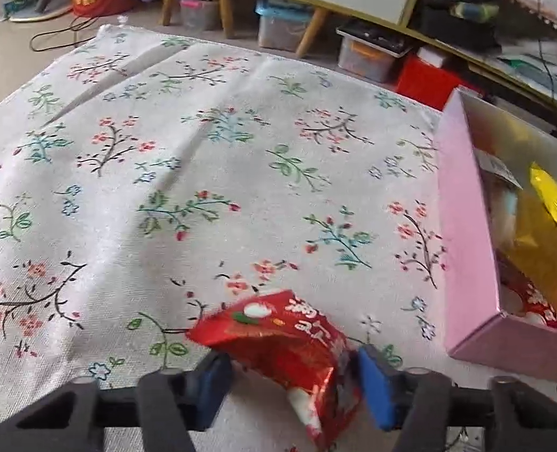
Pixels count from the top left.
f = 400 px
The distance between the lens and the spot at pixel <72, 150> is 227 mm.
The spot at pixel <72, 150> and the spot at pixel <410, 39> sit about 951 mm from each other.
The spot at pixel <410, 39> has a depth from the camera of 925 mm.
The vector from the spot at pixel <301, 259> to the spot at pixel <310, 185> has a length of 55 mm.
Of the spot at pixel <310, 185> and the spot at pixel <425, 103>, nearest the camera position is the spot at pixel <310, 185>.
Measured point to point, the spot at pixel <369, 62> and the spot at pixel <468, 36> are 281 mm apart.
